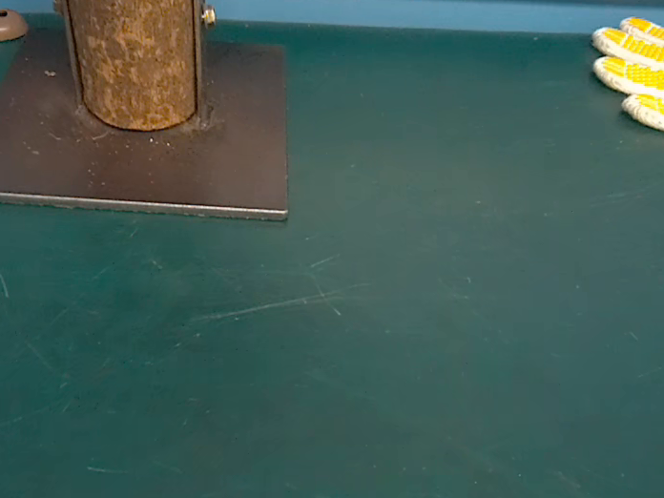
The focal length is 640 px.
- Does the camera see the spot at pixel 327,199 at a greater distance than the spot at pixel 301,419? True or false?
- True.
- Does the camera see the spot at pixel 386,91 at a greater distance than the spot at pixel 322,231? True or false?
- True.
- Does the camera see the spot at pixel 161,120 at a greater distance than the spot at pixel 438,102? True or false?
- False.
